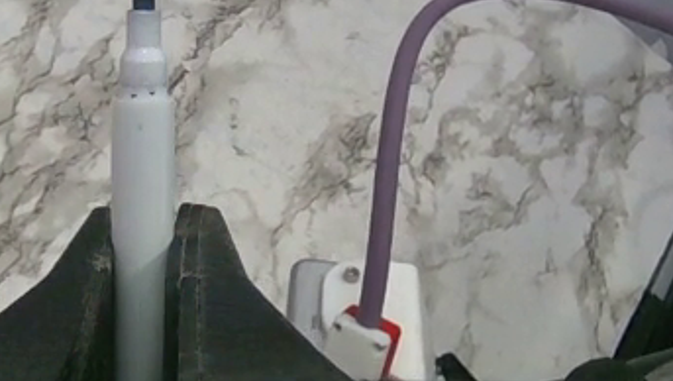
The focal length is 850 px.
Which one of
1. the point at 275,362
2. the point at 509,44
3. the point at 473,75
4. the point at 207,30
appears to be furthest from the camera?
the point at 509,44

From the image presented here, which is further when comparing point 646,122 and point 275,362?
point 646,122

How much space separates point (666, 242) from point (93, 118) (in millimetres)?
410

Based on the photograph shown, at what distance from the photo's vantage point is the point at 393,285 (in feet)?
0.968

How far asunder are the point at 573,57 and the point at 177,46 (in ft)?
1.122

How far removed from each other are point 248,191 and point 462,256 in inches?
5.60

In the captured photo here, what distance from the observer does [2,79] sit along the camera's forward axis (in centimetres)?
45.4

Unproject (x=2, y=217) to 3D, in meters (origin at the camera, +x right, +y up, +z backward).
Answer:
(-0.170, -0.014, -0.414)

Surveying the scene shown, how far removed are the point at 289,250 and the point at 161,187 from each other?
0.374m

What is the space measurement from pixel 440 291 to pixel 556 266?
0.317 feet

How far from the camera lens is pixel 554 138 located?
649 millimetres

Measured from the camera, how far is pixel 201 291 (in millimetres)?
101

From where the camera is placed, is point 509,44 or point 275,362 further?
point 509,44

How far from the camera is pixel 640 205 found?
65.1 centimetres

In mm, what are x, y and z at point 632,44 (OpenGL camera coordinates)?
(247, 126, -763)

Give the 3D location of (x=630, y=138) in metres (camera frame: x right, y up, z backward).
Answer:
(0.219, 0.042, -0.690)

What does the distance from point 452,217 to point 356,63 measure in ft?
0.405

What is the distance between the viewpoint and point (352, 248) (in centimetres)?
50.9

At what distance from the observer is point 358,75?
0.587 metres

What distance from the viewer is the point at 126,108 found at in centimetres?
11.2

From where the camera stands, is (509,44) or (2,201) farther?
(509,44)

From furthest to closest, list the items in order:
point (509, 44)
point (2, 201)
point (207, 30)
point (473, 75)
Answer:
point (509, 44) → point (473, 75) → point (207, 30) → point (2, 201)

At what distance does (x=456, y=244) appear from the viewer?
1.803 ft
